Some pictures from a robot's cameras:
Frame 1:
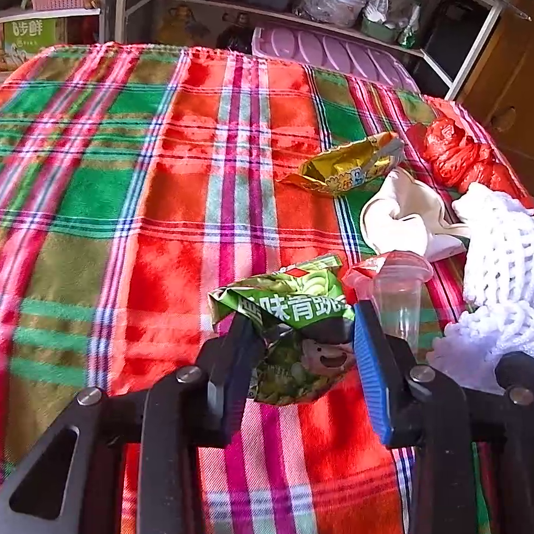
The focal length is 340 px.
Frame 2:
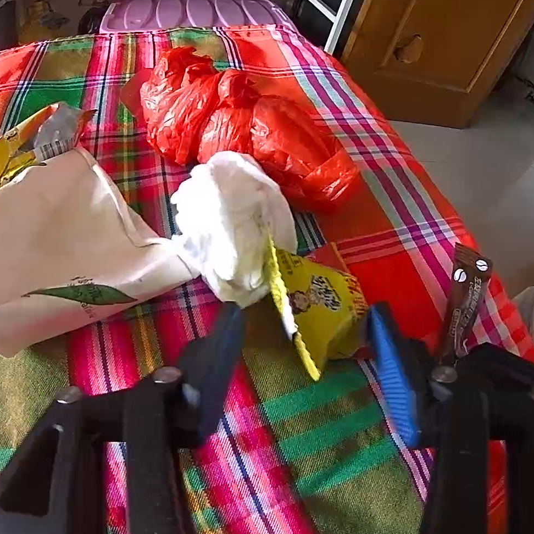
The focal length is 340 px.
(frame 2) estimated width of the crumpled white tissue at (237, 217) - 4 cm
